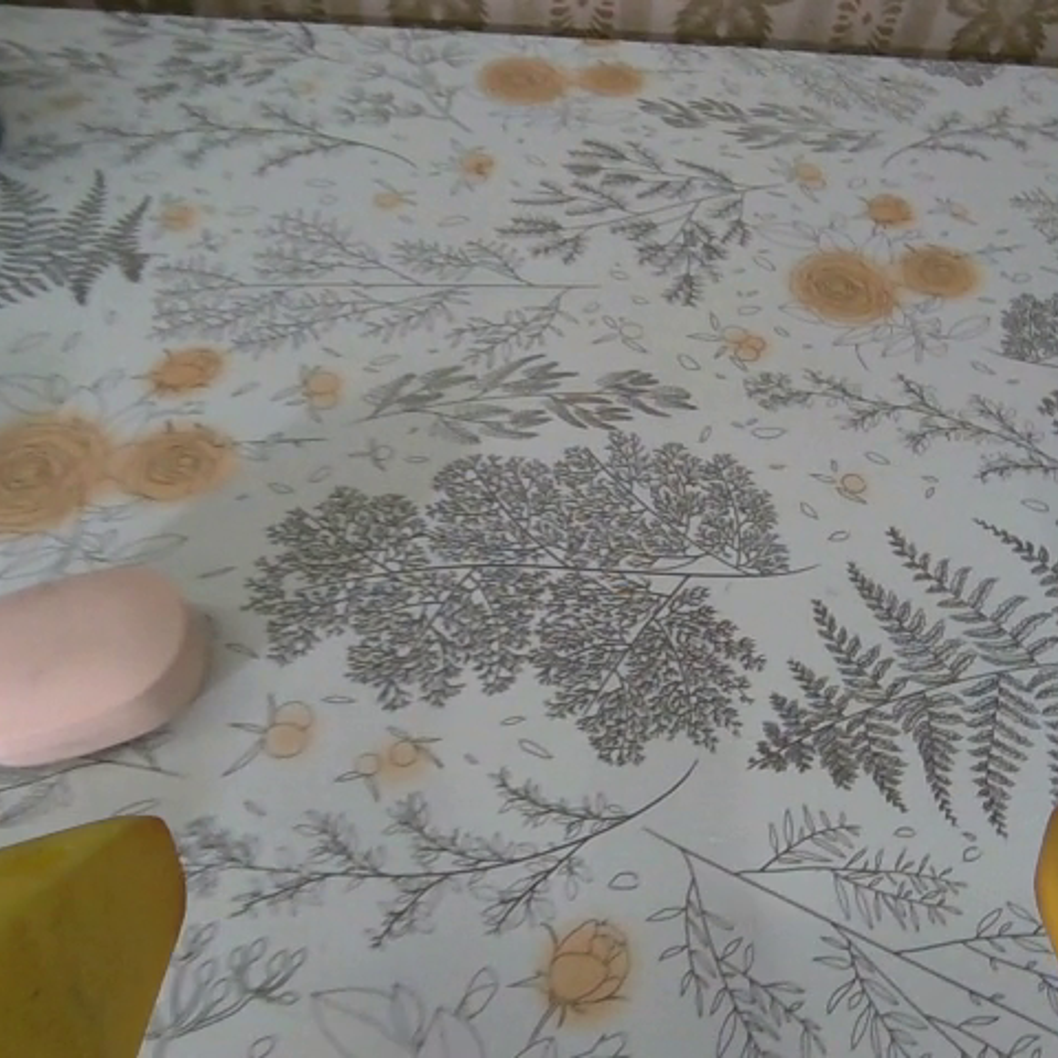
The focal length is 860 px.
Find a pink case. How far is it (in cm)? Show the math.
Location: (62, 664)
Edge pixels: (42, 586), (92, 752)
Size in pixels = sqrt((92 - 42)**2 + (752 - 586)**2) = 173 px
True size ~ 4.3 cm
Distance from the camera = focal length * true size / size in pixels = 860 * 4.3 / 173 = 21.4 cm
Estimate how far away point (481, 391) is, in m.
0.287
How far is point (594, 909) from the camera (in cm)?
20.1
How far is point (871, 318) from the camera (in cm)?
31.8
